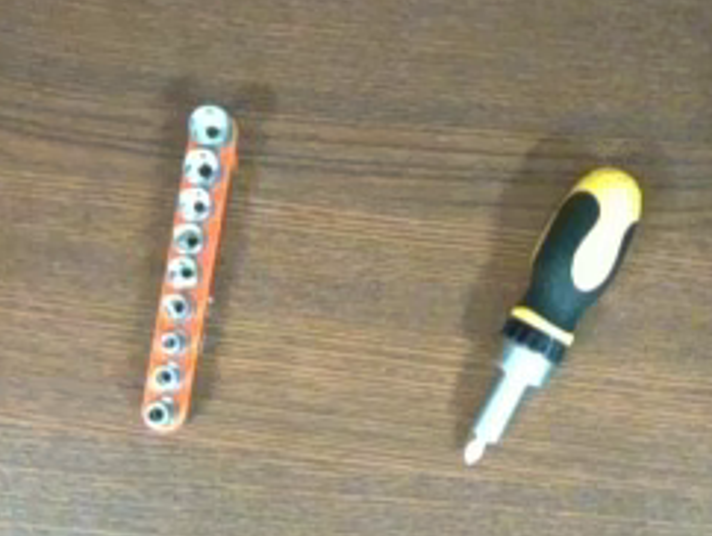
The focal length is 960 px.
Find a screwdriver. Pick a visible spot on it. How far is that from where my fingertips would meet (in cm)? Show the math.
Where the fingertips would meet: pixel (402, 493), depth ~ 9.5 cm
Screwdriver: pixel (581, 245), depth ~ 34.5 cm
Ahead = object depth - fingertip depth = 34.5 - 9.5 = 25.0 cm
Right of the fingertips ~ 6.2 cm
Down from the fingertips ~ -0.1 cm
Straight-line distance = sqrt(ahead**2 + right**2 + down**2) = sqrt(25.0**2 + 6.2**2 + (-0.1)**2) = 25.8 cm
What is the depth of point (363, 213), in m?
0.376
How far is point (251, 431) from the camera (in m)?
0.355
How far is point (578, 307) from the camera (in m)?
0.345
